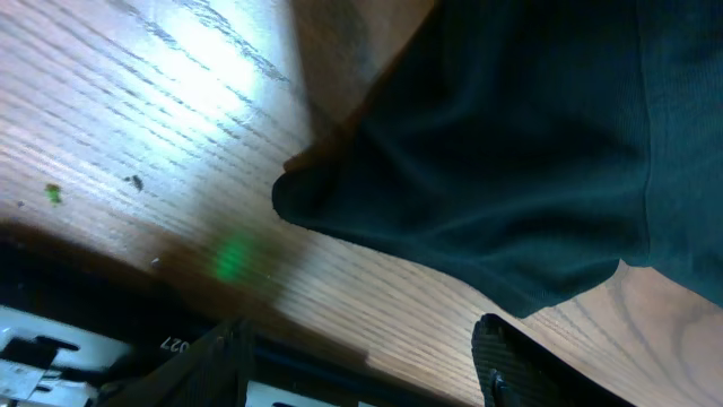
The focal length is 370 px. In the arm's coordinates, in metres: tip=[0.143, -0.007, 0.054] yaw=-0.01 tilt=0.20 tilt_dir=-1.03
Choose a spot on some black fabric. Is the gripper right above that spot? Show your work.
Black fabric: pixel (528, 171)
Going straight down, the gripper lands at: (345, 197)
Offset right in the image: about 0.072 m
Offset up in the image: about 0.010 m
Image right, in the arm's axes = (cos(yaw), sin(yaw)) = (cos(-0.01), sin(-0.01)) = (1.000, -0.010)
Image up, in the arm's axes = (-sin(yaw), cos(yaw)) = (0.010, 1.000)
Move = offset right * image right + offset up * image up = 0.072 * (1.000, -0.010) + 0.010 * (0.010, 1.000) = (0.072, 0.009) m
Target = tip + move = (0.143, -0.007) + (0.072, 0.009) = (0.215, 0.002) m
Length of the move = sqrt(0.072^2 + 0.009^2) = 0.073 m
Lined up (within 0.02 m)? 0.073 >= 0.02, so no
